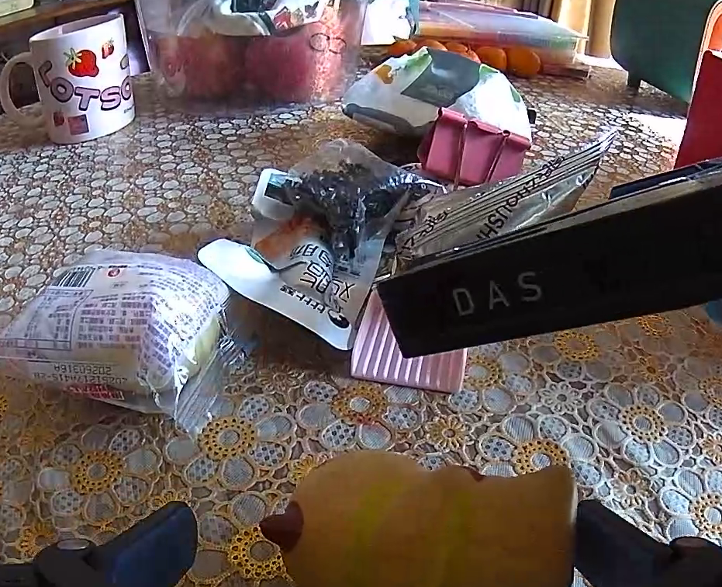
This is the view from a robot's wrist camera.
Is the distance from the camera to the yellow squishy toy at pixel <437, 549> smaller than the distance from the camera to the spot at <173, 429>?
Yes
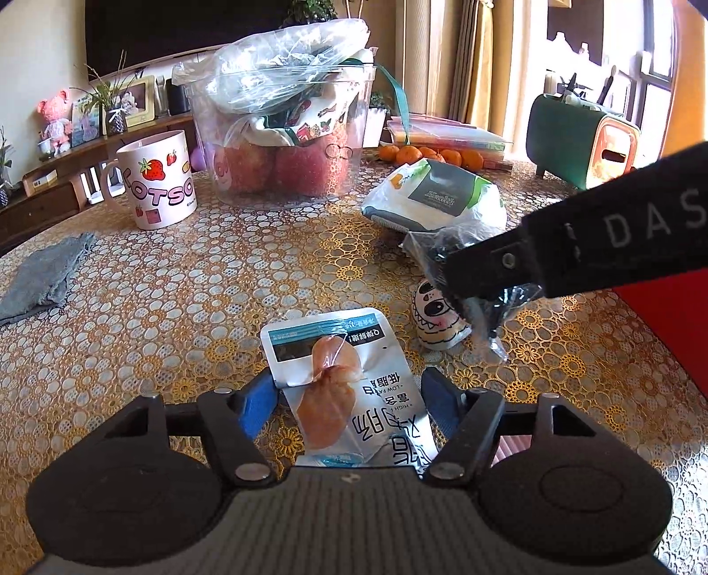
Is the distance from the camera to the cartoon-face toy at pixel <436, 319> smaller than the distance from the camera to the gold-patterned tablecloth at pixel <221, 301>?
Yes
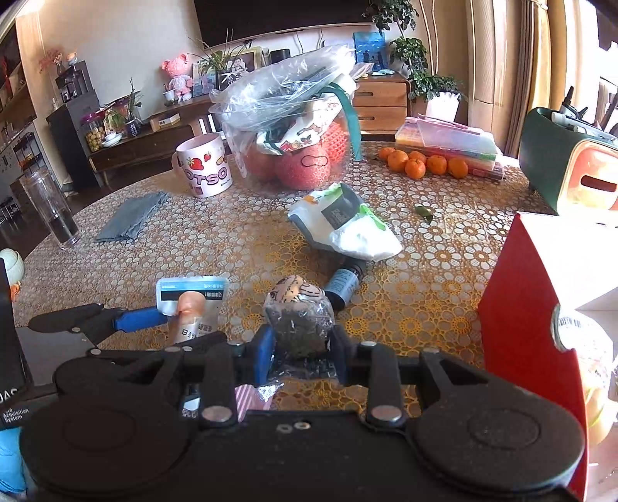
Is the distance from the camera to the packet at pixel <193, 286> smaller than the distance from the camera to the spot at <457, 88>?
Yes
